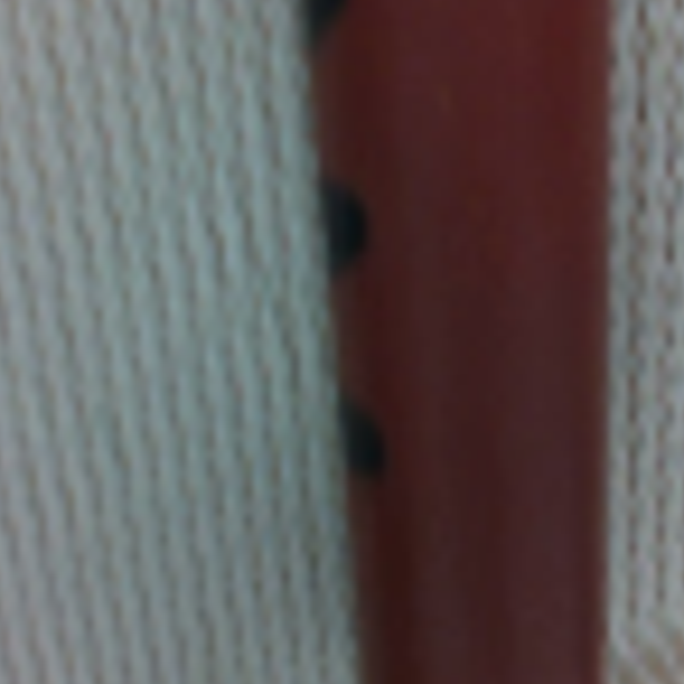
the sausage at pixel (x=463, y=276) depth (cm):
7
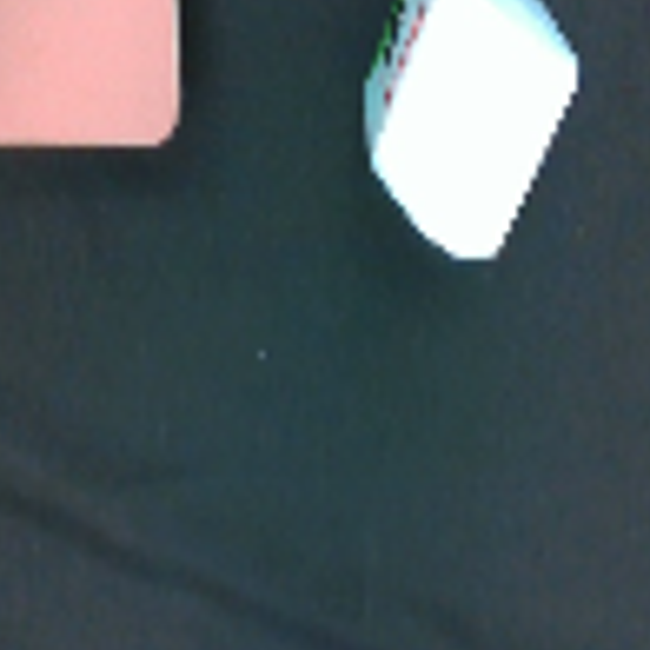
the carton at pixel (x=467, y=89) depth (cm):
24
